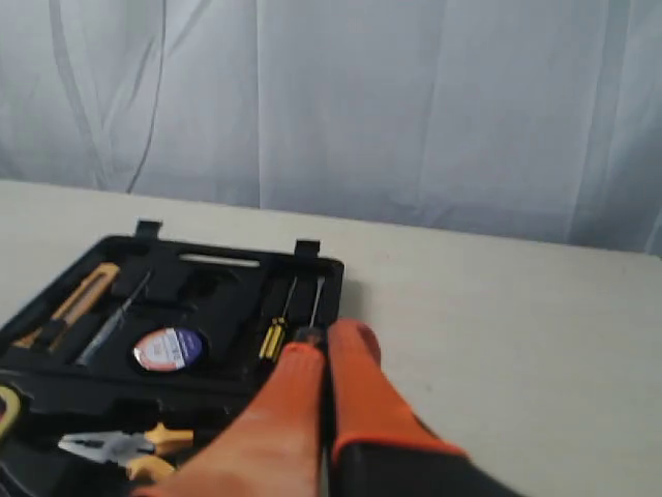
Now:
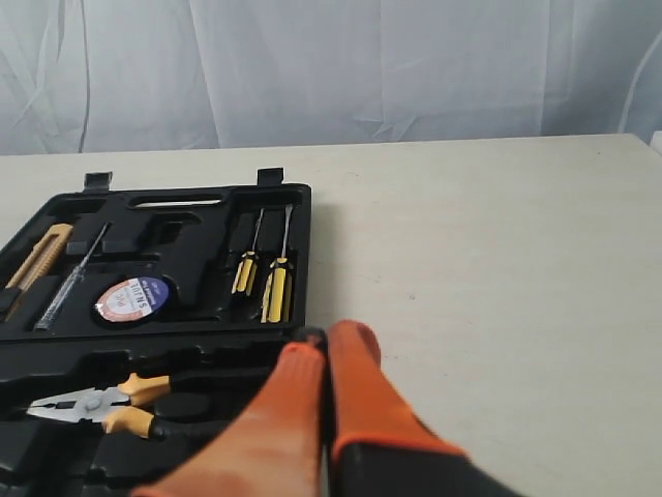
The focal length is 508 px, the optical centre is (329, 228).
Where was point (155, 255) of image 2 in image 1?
[192, 307]
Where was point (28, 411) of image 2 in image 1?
[59, 444]
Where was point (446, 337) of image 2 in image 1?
[459, 436]
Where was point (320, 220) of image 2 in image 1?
[349, 296]
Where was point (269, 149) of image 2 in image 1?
[307, 218]
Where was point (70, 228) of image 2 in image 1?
[118, 269]
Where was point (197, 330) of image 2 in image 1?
[224, 390]
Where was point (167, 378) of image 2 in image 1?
[191, 433]
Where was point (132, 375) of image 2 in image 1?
[160, 425]
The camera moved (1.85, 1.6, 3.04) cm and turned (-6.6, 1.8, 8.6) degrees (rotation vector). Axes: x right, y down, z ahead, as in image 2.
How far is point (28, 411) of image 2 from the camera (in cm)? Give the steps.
Match in image 1: (59, 444)
Lens distortion: small
Corrected for the turn = (59, 444) rotated by (6.6, -1.8, -8.6) degrees = (81, 418)
Shift in x = 81 − 28 = 53 px
Pixels from centre = 81 − 329 = -248 px
Depth = (focal length × move right − pixels from centre × move ahead) / shift = (508 × 1.85 − (-248) × 3.04) / 53 = (939.8 − (-753.92)) / 53 = 1693.72 / 53 = 32.0 cm
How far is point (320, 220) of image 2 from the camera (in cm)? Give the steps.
Match in image 1: (349, 296)
Lens distortion: small
Corrected for the turn = (349, 296) rotated by (6.6, -1.8, -8.6) degrees = (338, 235)
Shift in x = 338 − 320 = 18 px
Pixels from centre = 338 − 329 = 9 px
Depth = (focal length × move right − pixels from centre × move ahead) / shift = (508 × 1.85 − 9 × 3.04) / 18 = (939.8 − 27.36) / 18 = 912.44 / 18 = 50.7 cm
